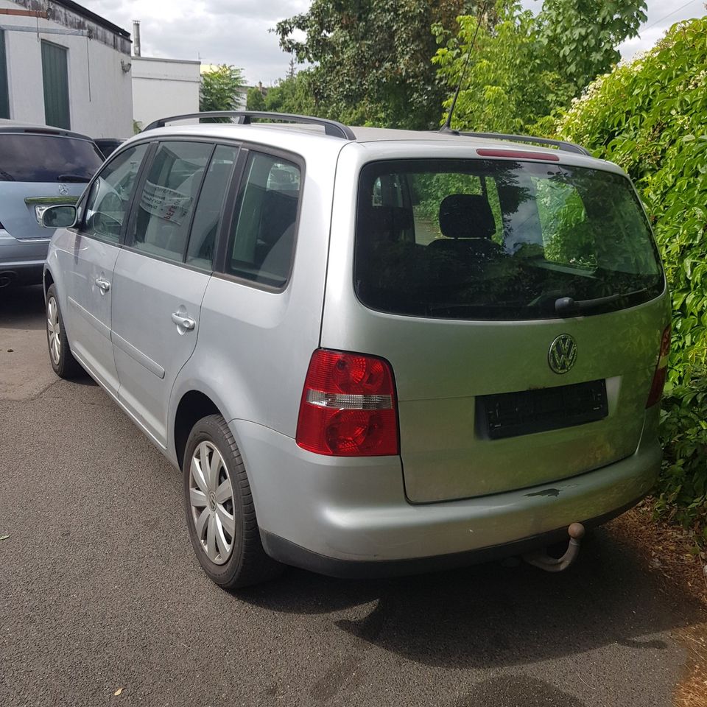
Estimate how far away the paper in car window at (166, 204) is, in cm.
362.1
